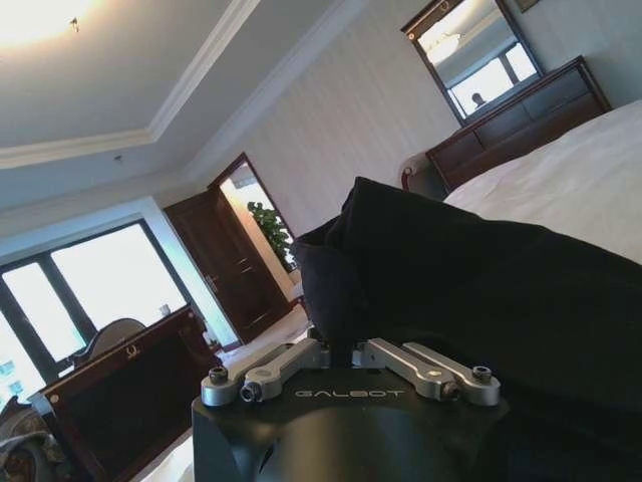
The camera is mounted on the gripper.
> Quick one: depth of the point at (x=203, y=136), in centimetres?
462.3cm
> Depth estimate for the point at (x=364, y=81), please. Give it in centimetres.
371.2cm
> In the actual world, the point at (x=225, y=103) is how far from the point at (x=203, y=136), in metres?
0.637m
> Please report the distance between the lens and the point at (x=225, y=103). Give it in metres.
4.148m
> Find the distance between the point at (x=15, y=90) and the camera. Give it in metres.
2.530m
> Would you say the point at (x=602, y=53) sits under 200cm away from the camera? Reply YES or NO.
NO
